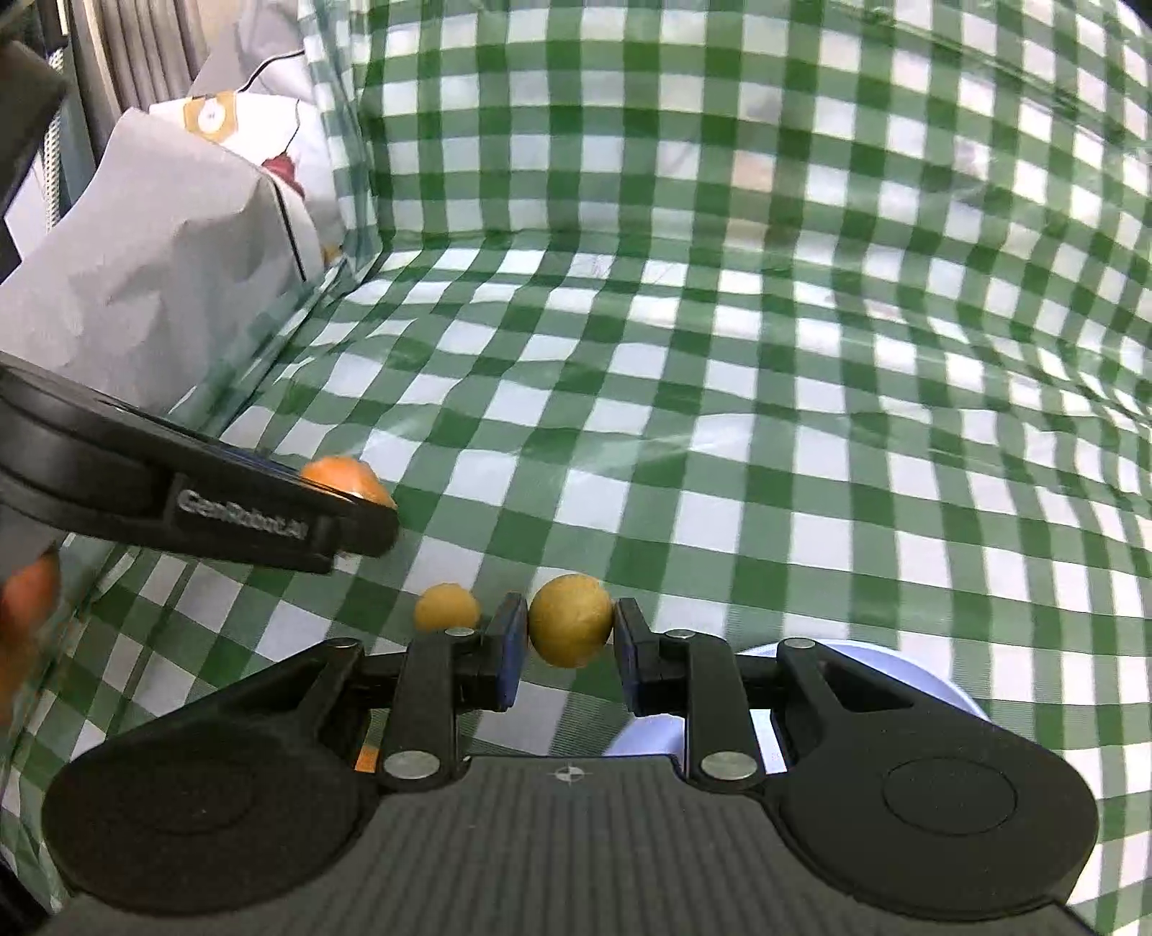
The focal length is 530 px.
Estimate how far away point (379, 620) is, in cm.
21.1
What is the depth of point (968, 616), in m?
0.196
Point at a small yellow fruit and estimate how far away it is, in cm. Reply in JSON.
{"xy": [569, 615], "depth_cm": 12.3}
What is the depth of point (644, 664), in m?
0.093
